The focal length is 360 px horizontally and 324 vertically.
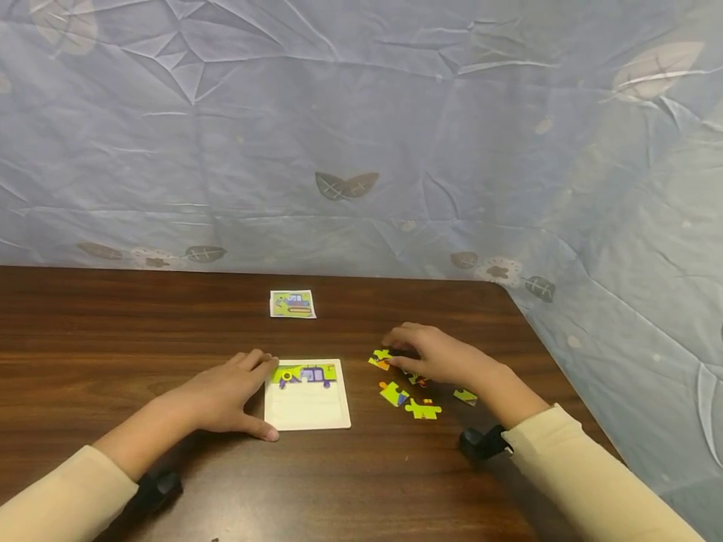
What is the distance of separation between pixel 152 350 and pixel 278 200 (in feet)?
0.987

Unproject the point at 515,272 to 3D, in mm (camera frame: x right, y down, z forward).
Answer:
(285, 4, 721)

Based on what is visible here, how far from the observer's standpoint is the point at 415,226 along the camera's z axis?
61.2 cm

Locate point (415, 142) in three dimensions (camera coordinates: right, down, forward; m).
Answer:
(0.069, -0.186, 0.484)

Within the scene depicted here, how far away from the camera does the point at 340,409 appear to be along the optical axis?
477 millimetres

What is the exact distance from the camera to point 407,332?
1.707 feet

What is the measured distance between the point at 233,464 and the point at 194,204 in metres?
0.370

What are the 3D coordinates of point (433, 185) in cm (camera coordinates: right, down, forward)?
(10.3, -13.9, 54.8)

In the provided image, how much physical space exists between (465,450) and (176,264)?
52.9 centimetres

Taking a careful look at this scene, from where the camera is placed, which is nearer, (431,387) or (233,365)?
(233,365)

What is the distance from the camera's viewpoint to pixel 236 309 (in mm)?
579

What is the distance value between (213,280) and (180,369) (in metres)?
0.203

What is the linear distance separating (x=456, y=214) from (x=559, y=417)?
1.113 feet

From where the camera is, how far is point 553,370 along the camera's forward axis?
607 mm

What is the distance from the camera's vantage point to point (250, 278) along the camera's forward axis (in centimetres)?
64.9

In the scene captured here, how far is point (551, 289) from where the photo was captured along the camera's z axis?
26.15 inches

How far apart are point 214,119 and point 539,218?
51.7 cm

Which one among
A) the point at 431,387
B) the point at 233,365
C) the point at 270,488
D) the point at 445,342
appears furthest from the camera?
the point at 431,387

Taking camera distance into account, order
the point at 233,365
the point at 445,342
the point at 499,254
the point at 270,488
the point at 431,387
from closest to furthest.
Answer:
1. the point at 270,488
2. the point at 233,365
3. the point at 445,342
4. the point at 431,387
5. the point at 499,254

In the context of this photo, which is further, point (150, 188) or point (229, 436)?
point (150, 188)

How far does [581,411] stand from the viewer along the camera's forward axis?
55.9cm

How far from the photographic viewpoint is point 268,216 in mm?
535

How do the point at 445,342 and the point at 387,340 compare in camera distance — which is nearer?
the point at 445,342
